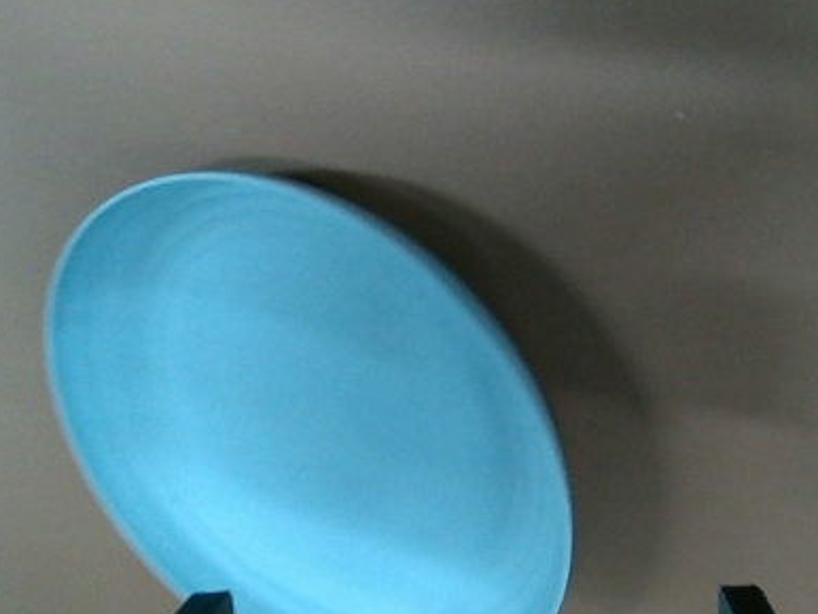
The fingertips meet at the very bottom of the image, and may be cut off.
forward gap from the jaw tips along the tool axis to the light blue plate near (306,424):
5 in
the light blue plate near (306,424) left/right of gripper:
Left
